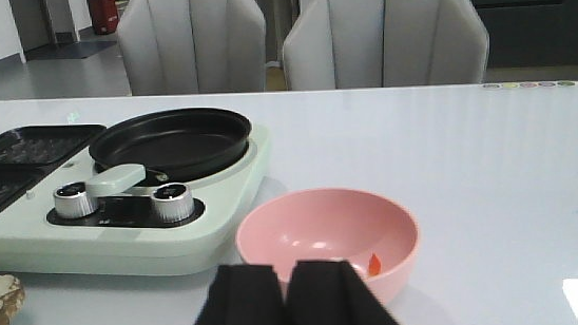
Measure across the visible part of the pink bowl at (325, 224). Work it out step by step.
Physical span ~ 12.6 cm
Edges: (238, 232), (415, 251)
Span in pixels = sqrt((415 - 238)**2 + (251 - 232)**2) = 178 px
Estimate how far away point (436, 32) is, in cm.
122.9
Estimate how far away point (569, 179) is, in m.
0.538
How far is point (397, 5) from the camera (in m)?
1.281
